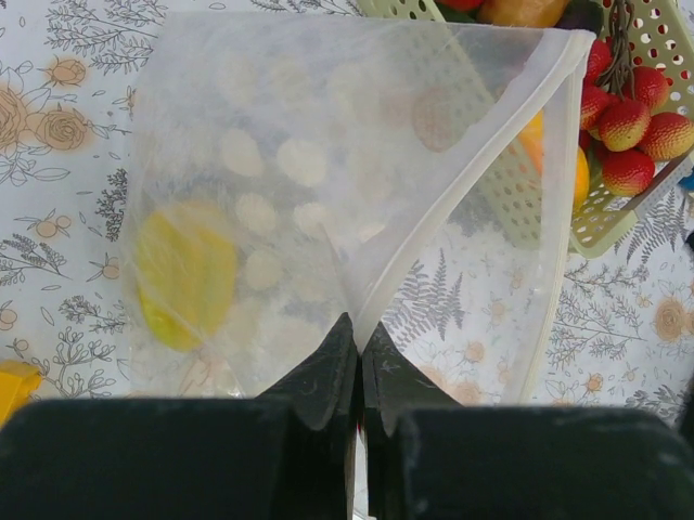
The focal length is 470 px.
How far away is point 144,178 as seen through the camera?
12.99 inches

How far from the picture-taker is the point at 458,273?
40.0 centimetres

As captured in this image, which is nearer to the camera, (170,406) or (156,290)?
(170,406)

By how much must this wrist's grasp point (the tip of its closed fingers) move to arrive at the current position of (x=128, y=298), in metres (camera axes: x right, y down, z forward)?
(-0.154, 0.006, 0.176)

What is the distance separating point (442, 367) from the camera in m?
0.393

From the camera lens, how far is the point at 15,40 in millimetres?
311

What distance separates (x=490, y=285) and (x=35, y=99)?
1.211 feet

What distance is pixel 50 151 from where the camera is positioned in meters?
0.315

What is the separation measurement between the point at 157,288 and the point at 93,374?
71 mm

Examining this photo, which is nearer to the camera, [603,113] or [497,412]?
[497,412]

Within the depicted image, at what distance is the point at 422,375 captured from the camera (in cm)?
9.3

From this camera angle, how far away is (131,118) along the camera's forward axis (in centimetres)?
33.0

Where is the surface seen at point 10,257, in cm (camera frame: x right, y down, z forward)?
(-21.6, -0.2, 30.6)

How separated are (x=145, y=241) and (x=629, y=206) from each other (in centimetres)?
36.6

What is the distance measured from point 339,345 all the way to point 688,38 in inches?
17.38

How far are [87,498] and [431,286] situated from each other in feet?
1.222

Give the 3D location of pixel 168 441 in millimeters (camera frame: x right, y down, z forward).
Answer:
(-12, 13, 33)

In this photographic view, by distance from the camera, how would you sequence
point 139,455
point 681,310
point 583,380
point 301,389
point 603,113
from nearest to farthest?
point 139,455, point 301,389, point 603,113, point 583,380, point 681,310

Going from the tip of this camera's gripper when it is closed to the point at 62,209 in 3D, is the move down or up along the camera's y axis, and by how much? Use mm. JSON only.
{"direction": "up", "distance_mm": 54}

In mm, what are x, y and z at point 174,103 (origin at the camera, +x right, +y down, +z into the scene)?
(-122, -111, 334)

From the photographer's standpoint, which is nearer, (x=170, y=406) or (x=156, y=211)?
(x=170, y=406)

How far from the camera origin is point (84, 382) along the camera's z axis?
31.6 centimetres

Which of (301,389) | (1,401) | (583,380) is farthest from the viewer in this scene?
(583,380)

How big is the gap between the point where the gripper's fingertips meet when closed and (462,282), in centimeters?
27.0

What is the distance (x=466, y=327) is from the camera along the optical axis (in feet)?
1.316

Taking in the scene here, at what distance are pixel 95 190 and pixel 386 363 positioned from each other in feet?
0.964

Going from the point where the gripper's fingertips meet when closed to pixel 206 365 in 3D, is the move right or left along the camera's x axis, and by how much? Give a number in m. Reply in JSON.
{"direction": "left", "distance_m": 0.100}
